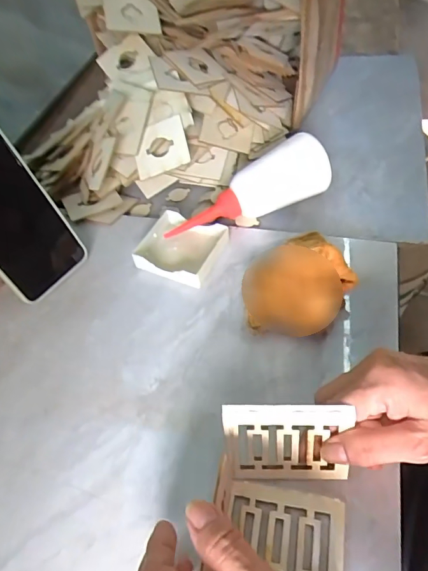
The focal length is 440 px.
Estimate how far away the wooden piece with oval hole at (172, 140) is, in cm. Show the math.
Opposite edges: (135, 159), (187, 142)
True size ≈ 6.3 cm
Size in the image = sqrt((187 - 135)^2 + (159 - 142)^2) = 55 px
Distance from the camera = focal length * true size / size in the image = 440 * 6.3 / 55 = 50.4 cm
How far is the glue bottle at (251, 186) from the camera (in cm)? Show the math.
Opposite edges: (164, 237), (315, 137)
True size ≈ 19.0 cm
Size in the image = sqrt((315 - 164)^2 + (237 - 137)^2) = 181 px
Distance from the camera = focal length * true size / size in the image = 440 * 19.0 / 181 = 46.2 cm
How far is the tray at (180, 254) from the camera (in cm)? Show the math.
Opposite edges: (145, 236), (216, 261)
True size ≈ 7.7 cm
Size in the image = sqrt((216 - 145)^2 + (261 - 236)^2) = 75 px
Distance from the camera = focal length * true size / size in the image = 440 * 7.7 / 75 = 45.2 cm
